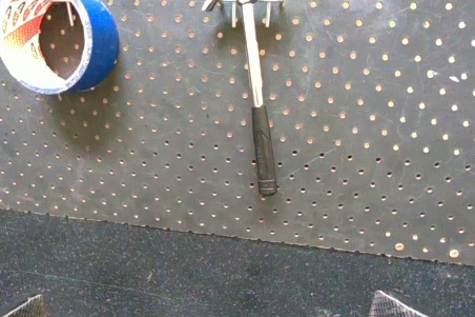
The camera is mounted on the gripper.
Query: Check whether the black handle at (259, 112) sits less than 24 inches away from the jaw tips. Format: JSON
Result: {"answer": true}
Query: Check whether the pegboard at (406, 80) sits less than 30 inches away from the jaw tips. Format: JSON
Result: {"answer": true}
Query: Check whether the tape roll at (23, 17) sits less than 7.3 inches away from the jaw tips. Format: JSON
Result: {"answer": false}
